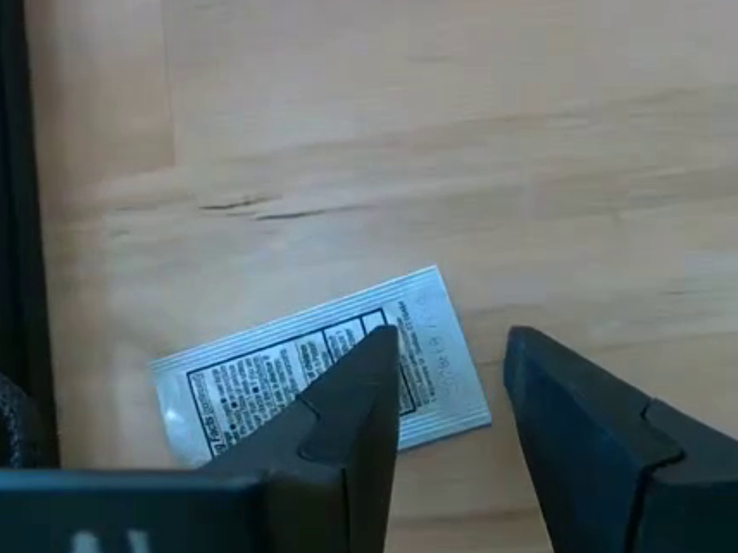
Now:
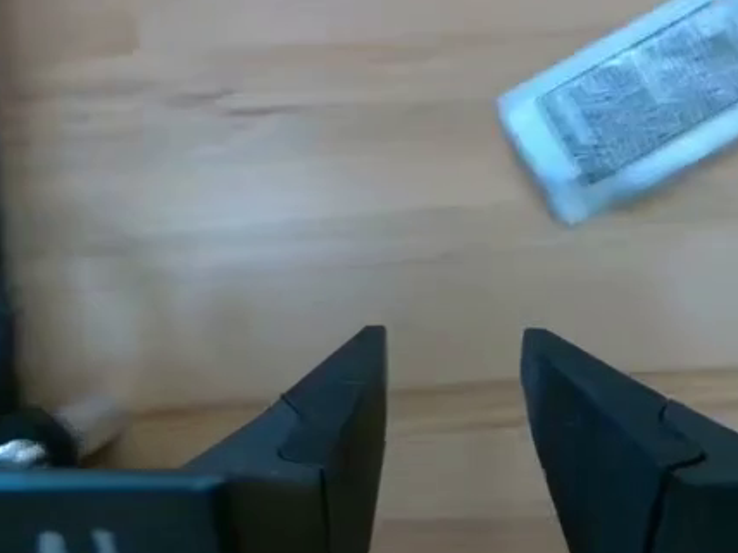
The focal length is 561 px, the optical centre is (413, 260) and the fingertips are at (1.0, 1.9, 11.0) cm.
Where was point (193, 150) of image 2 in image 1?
[230, 256]
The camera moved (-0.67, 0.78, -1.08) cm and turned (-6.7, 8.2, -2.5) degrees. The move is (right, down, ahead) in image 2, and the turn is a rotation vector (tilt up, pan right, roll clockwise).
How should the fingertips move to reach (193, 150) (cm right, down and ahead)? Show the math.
In image 1: (230, 256)
Lens distortion: small
Without the rotation = (230, 256) rotated by (6.7, -8.2, 2.5) degrees = (136, 177)
Parallax in x = 136 - 193 = -57 px
Pixels from centre = 136 - 413 = -277 px
Depth = (focal length * move right - pixels from centre * move ahead) / parallax = (561 * (-0.67) - (-277) * (-1.08)) / (-57) = (-375.87 - 299.16) / (-57) = -675.03 / (-57) = 11.8 cm
Right of the camera = (x - centre x) * depth / focal length = (193 - 413) * 11.8 / 561 = -4.6 cm
Down from the camera = (y - centre y) * depth / focal length = (150 - 260) * 11.8 / 561 = -2.3 cm
Offset = (right, down, depth) - fingertips = (-4.6, -2.3, 11.8) - (1.0, 1.9, 11.0) = (-5.6, -4.2, 0.8) cm
Between the fingers? no
